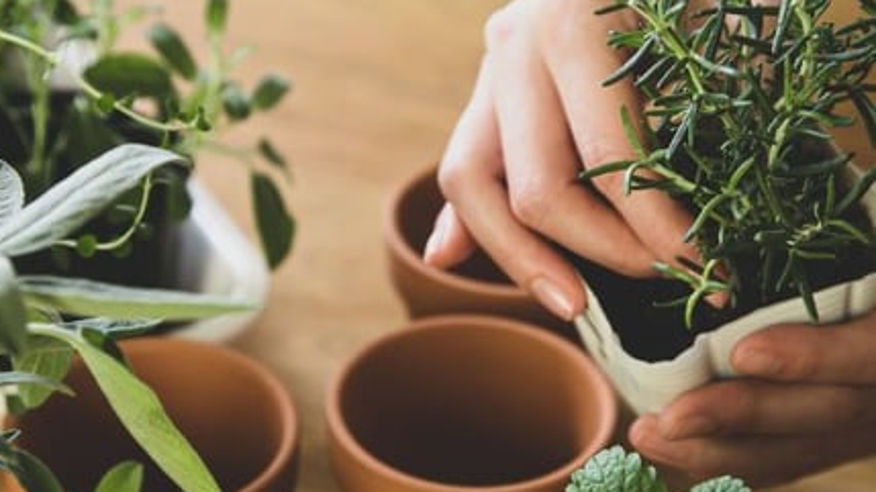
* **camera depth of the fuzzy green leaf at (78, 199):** 0.730 m.
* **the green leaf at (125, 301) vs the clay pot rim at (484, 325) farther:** The clay pot rim.
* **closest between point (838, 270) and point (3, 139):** Point (838, 270).
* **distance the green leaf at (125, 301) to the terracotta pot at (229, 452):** 0.285 m.
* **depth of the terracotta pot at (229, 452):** 0.978 m.
